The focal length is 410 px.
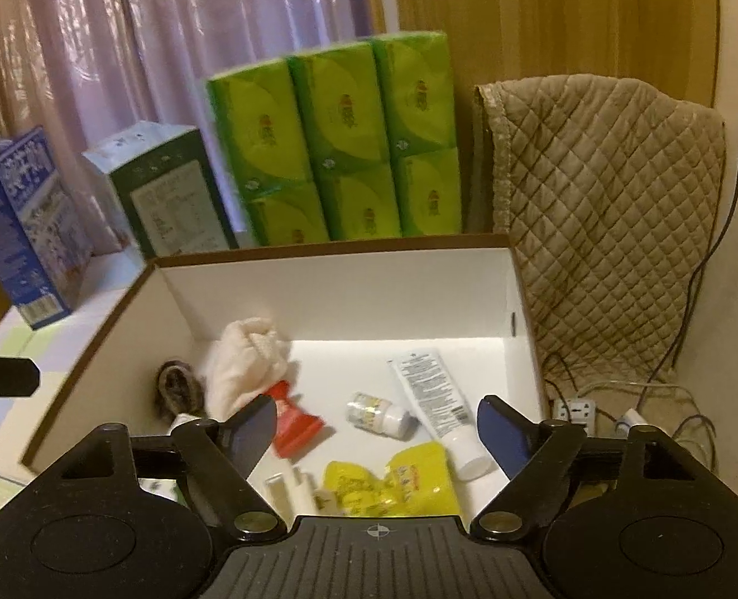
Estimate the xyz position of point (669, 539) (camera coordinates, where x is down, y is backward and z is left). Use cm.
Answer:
(3.7, -4.4, -4.6)

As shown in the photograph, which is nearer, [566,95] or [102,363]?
[102,363]

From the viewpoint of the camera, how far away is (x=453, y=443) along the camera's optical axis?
0.933ft

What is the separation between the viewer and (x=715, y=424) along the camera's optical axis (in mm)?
526

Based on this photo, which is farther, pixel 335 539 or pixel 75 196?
pixel 75 196

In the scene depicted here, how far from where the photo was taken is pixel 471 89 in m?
0.472

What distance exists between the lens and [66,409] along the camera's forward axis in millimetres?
258

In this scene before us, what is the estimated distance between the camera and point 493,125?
17.90 inches

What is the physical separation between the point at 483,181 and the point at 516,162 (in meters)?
0.051

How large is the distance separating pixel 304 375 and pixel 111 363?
0.602 ft

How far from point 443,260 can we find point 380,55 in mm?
215

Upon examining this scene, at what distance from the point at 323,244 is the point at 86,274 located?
0.558 meters

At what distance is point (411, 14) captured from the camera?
1.402 ft

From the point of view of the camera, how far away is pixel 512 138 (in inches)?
18.20

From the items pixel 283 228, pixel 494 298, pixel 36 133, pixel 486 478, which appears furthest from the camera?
pixel 36 133

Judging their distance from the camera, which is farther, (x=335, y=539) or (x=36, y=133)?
(x=36, y=133)

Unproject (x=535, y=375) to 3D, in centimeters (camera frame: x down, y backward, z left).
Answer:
(4.3, -22.5, -9.5)

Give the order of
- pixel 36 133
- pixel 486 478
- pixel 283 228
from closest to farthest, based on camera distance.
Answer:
pixel 486 478 → pixel 283 228 → pixel 36 133

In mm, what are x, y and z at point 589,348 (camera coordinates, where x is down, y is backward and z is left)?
(87, -664, -388)

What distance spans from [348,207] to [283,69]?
0.165 m

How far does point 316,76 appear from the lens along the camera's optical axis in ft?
1.166

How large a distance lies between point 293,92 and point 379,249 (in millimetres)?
179

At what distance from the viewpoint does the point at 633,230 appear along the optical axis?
1.746 ft
